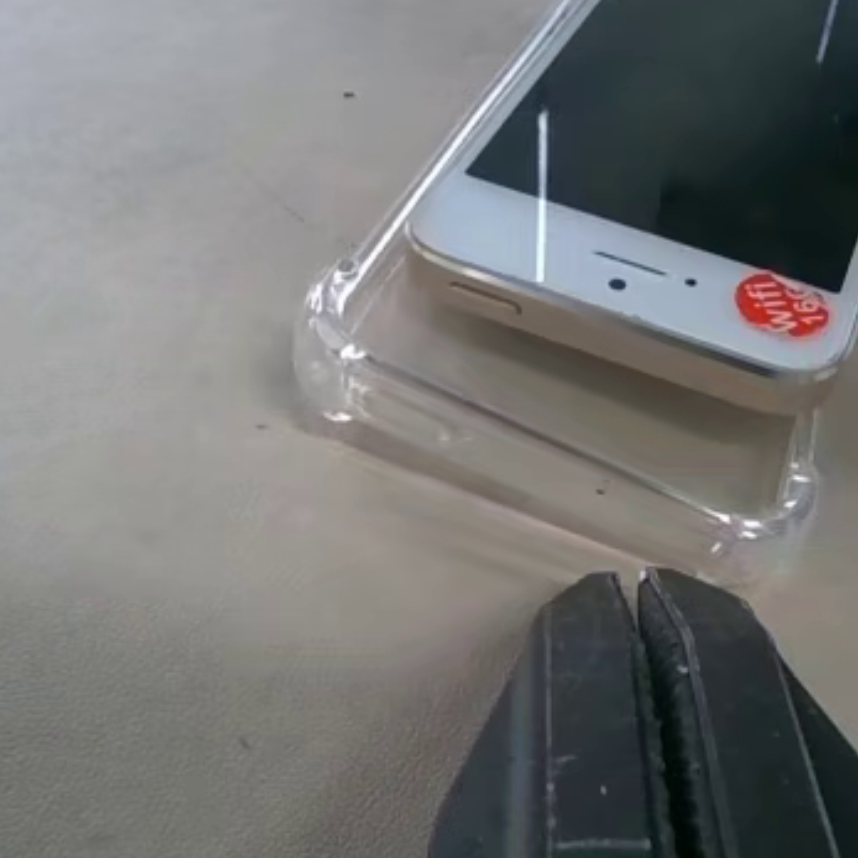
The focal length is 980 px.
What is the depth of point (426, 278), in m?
0.113
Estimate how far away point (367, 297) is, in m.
0.119
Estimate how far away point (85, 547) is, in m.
0.101
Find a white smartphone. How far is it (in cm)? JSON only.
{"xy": [671, 201], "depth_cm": 12.1}
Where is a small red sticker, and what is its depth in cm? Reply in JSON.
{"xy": [780, 305], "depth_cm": 11.3}
